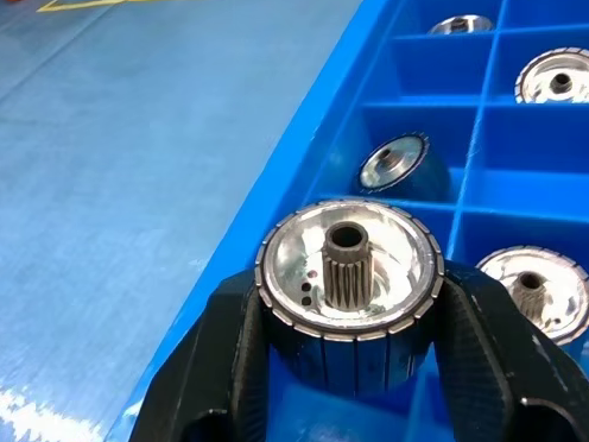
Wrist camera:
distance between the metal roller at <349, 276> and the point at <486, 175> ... 147 mm
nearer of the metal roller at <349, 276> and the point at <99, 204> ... the metal roller at <349, 276>
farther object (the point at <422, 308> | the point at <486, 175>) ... the point at <486, 175>
